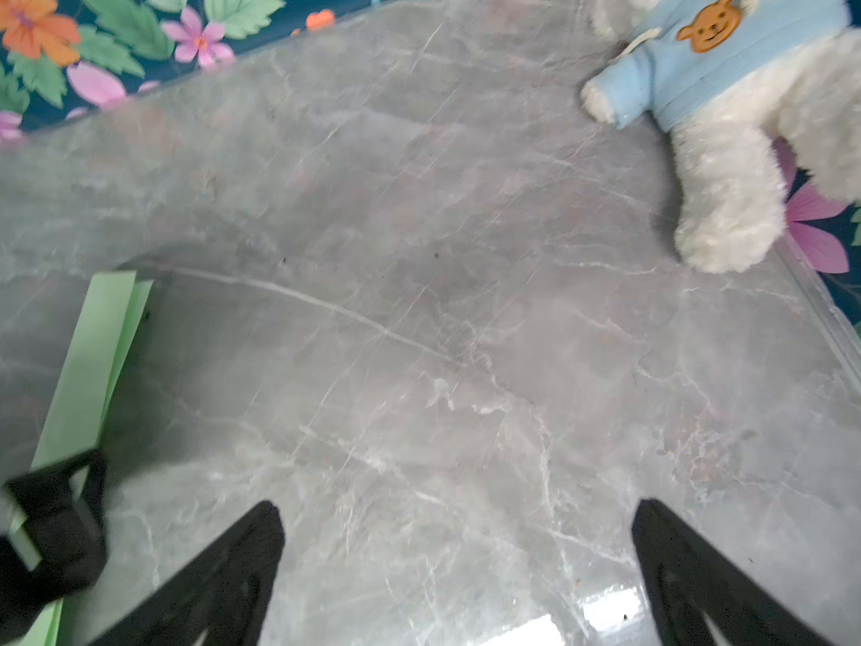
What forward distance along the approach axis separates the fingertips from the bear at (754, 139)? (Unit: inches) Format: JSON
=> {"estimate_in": 10}
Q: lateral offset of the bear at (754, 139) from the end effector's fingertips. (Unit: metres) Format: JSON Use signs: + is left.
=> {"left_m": -0.23}
